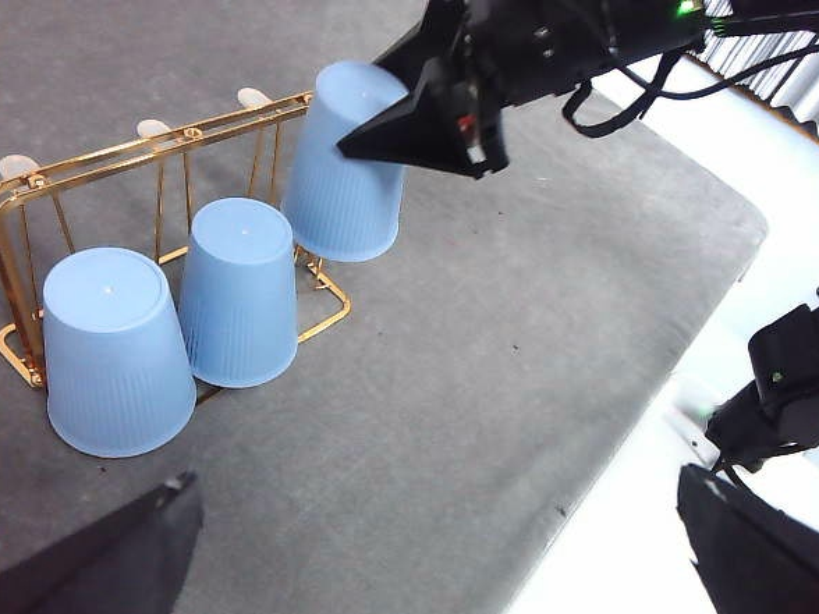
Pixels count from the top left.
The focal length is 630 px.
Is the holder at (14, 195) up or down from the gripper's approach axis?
Up
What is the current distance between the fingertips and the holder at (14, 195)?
About 0.295 metres
